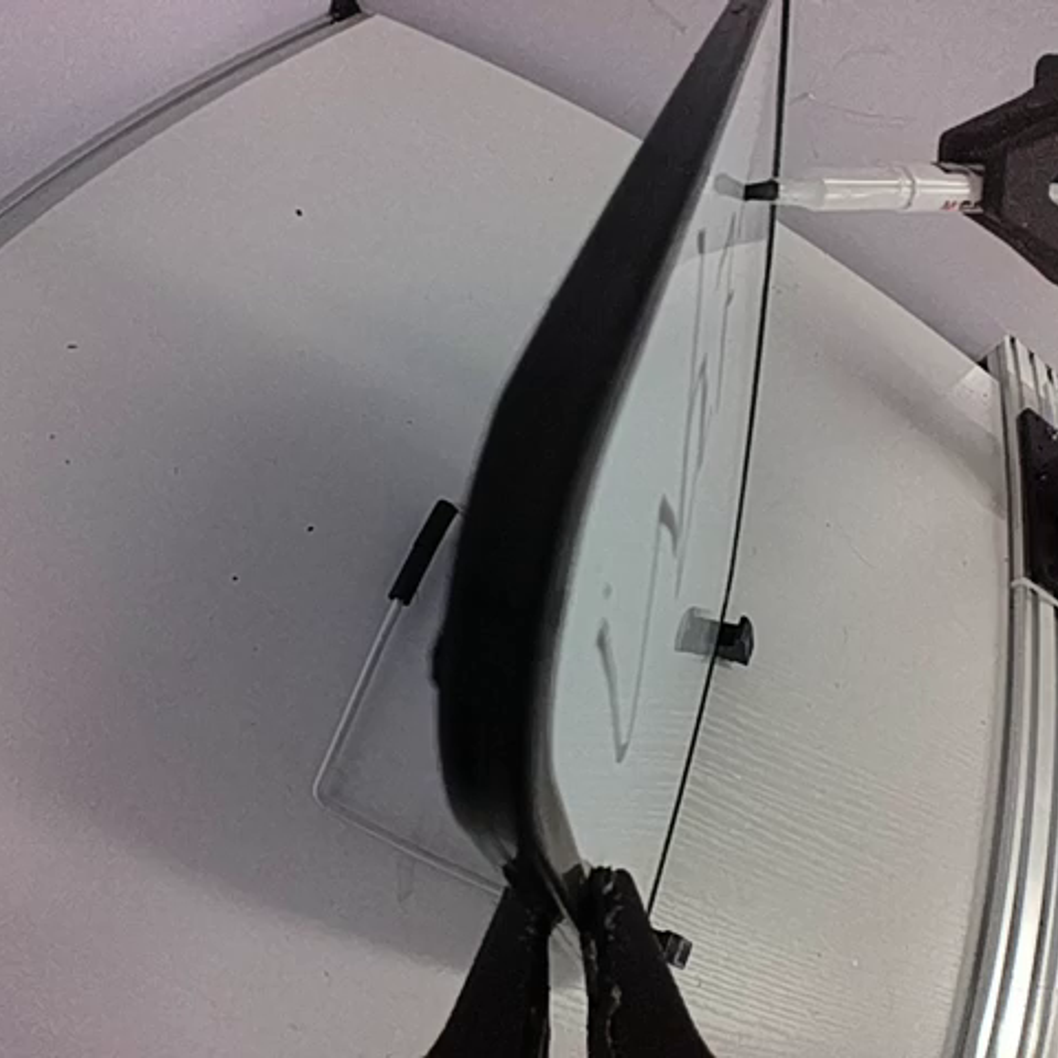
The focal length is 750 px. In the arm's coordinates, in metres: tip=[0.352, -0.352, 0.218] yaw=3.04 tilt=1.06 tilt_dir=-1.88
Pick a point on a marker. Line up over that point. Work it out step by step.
Marker: pixel (920, 186)
Spot straight below the gripper: (390, 925)
Error right in the picture ≈ 0.044 m
Error up in the picture ≈ 0.107 m
Picture right, in the arm's axes = (cos(yaw), sin(yaw)) = (cos(3.04), sin(3.04)) = (-0.995, 0.101)
Picture up, in the arm's axes = (-sin(yaw), cos(yaw)) = (-0.101, -0.995)
Move = error right · picture right + error up · picture up = 0.044 · (-0.995, 0.101) + 0.107 · (-0.101, -0.995) = (-0.055, -0.102) m
New position = tip + move = (0.352, -0.352) + (-0.055, -0.102) = (0.297, -0.454) m
Distance to move = √((-0.055)² + (-0.102)²) = 0.116 m
Lined up before moving (within 0.02 m)? 0.116 ≥ 0.02, so no
